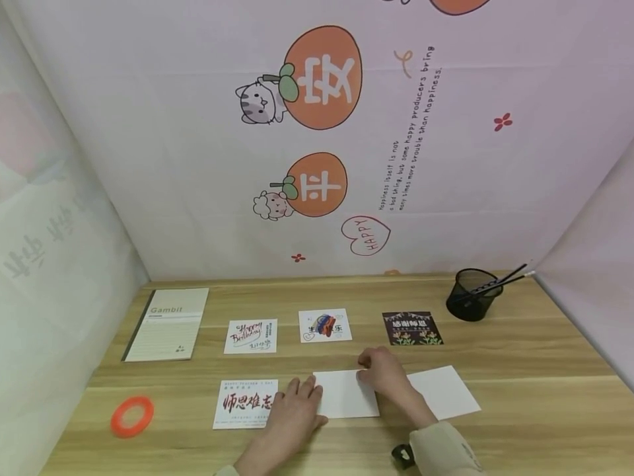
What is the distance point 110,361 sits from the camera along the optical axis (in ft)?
2.020

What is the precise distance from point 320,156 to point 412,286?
0.438 meters

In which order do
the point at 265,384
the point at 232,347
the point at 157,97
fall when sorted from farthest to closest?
the point at 232,347, the point at 265,384, the point at 157,97

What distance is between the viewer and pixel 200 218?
67.2 centimetres

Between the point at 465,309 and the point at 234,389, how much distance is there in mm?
535

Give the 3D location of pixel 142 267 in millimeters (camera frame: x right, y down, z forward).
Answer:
(-451, 84, 781)

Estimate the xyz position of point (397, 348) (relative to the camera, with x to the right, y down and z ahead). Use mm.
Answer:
(164, 252, 658)

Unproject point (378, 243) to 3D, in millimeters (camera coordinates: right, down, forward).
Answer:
(144, 15, 756)

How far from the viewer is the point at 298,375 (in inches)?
23.90

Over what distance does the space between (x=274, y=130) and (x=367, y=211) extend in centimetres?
27.4

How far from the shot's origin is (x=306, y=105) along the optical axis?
1.698ft

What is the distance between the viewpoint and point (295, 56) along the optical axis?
46.8 cm

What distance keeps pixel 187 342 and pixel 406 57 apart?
0.708m

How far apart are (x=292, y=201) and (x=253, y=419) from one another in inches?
17.88

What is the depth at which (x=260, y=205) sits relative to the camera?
65.2cm

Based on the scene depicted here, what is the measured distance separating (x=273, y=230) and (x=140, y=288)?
16.11 inches

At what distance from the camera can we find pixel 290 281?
0.830 meters

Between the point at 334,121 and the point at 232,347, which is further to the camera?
the point at 232,347

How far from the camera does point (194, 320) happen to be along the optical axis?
2.334 feet

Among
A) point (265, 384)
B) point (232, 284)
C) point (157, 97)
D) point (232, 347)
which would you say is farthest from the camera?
point (232, 284)

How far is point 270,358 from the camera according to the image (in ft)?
2.093

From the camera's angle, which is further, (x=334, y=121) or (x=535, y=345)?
(x=535, y=345)

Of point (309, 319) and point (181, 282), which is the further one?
point (181, 282)
